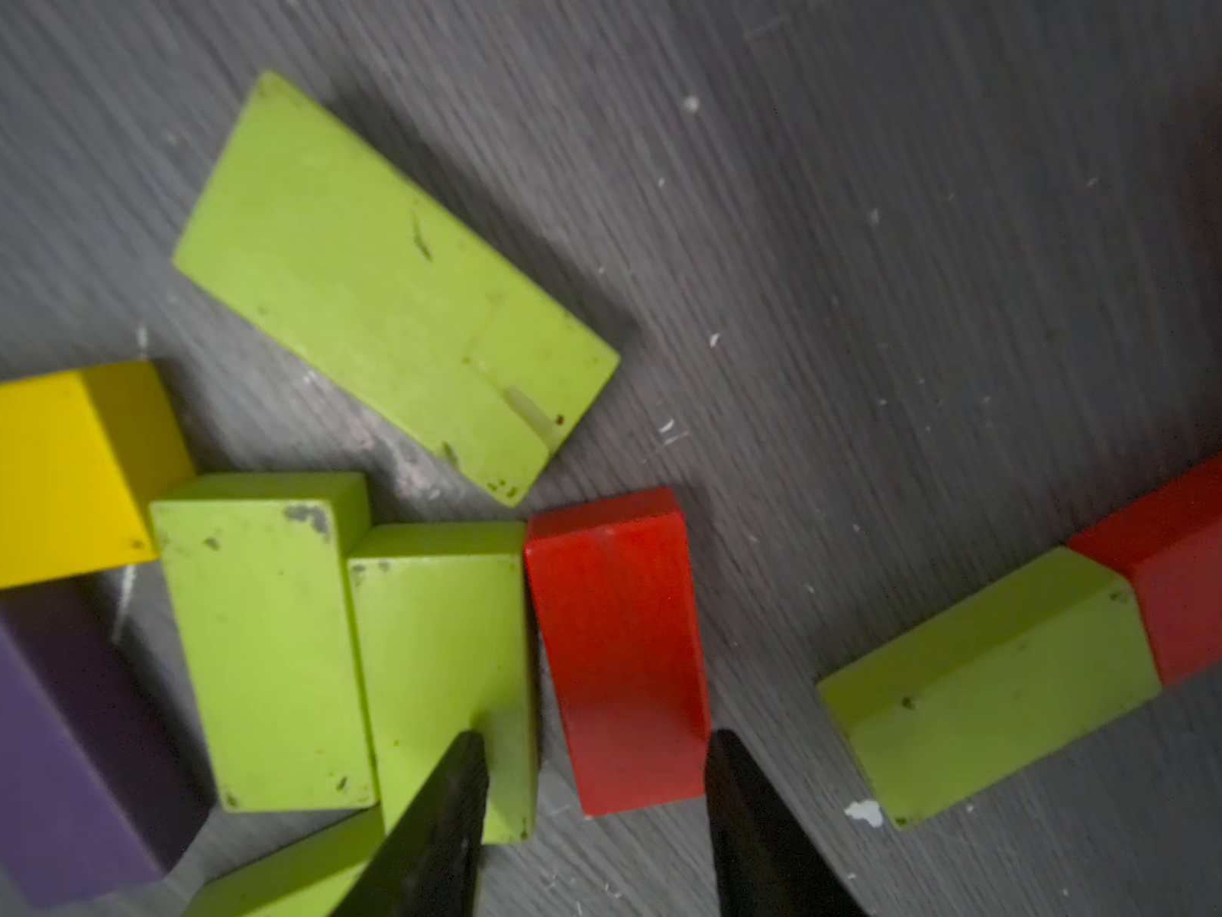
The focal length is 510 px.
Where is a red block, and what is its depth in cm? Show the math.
Location: (609, 565)
Opposite edges: (597, 503), (656, 805)
Span in the image = sqrt((656 - 597)^2 + (805 - 503)^2) = 308 px
Physical span: about 5.9 cm
Distance = focal length * physical span / span in the image = 510 * 5.9 / 308 = 9.8 cm
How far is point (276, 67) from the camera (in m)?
0.078
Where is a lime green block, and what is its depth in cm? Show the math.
Location: (1031, 663)
Opposite edges: (855, 757), (1137, 605)
Span in the image = sqrt((1137 - 855)^2 + (757 - 605)^2) = 320 px
Physical span: about 5.8 cm
Distance = focal length * physical span / span in the image = 510 * 5.8 / 320 = 9.2 cm
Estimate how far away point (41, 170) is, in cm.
8.0
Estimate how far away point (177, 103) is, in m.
0.079
